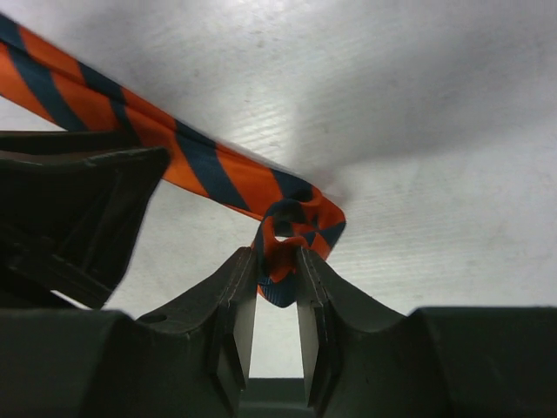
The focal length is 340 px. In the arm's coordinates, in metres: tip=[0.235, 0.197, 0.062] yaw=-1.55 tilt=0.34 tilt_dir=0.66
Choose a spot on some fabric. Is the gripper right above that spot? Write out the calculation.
Fabric: pixel (47, 82)
Where the gripper would land: (269, 250)
Offset right in the image: about -0.135 m
Offset up in the image: about 0.052 m
Image right, in the arm's axes = (cos(yaw), sin(yaw)) = (cos(-1.55), sin(-1.55)) = (0.021, -1.000)
Image up, in the arm's axes = (-sin(yaw), cos(yaw)) = (1.000, 0.021)
Move = offset right * image right + offset up * image up = -0.135 * (0.021, -1.000) + 0.052 * (1.000, 0.021) = (0.049, 0.136) m
Target = tip + move = (0.235, 0.197) + (0.049, 0.136) = (0.284, 0.333) m
Length of the move = sqrt(0.049^2 + 0.136^2) = 0.145 m
Lined up (within 0.02 m)? 0.145 >= 0.02, so no
